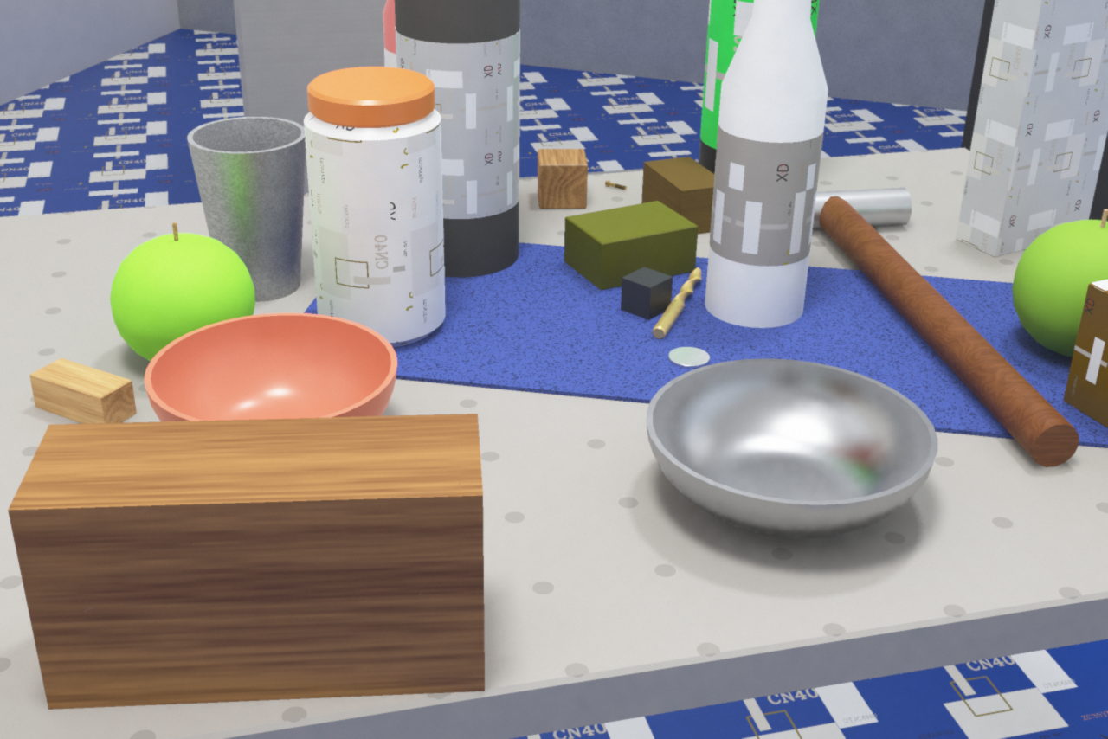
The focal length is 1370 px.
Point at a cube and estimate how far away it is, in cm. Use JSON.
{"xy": [562, 178], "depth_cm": 97.7}
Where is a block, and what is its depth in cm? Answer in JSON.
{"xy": [680, 189], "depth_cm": 93.3}
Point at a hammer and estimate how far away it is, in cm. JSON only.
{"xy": [942, 319], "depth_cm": 78.0}
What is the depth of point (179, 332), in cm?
72.5
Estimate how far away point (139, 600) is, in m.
0.50
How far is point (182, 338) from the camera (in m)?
0.69
